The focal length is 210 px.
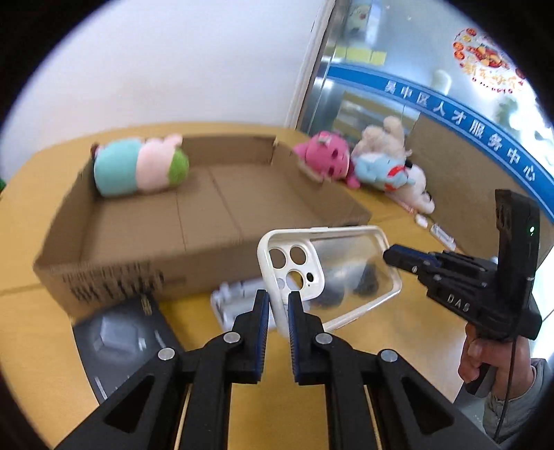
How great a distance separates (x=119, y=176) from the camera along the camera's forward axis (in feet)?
0.872

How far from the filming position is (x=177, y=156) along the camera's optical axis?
31.8cm

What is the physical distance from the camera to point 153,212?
29.7cm

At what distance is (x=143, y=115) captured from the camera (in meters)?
0.647

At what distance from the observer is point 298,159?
17.44 inches

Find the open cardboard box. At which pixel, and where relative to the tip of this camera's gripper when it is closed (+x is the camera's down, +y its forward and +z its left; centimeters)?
(194, 215), offset (-7.4, 19.4, 13.6)

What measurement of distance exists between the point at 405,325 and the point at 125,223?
0.456 meters

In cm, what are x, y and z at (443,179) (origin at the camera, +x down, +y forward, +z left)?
(-20.7, 55.3, -57.1)

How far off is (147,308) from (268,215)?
257 millimetres

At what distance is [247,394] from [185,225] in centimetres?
24.7

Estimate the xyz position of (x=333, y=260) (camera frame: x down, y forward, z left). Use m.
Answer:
(0.019, 0.180, -0.048)

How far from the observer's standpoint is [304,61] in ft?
2.573

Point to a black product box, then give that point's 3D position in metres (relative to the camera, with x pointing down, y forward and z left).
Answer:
(118, 339), at (0.085, 0.126, 0.135)

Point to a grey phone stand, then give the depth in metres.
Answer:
[232,301], 0.214 metres

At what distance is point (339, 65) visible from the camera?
763 mm

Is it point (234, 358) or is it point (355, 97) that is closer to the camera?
point (234, 358)

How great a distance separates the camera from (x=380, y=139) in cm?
55.5

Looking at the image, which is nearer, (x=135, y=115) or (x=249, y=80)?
(x=135, y=115)

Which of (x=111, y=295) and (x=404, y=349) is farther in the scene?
(x=404, y=349)

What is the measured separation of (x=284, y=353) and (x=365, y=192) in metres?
0.541

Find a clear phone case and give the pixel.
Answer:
(329, 267)
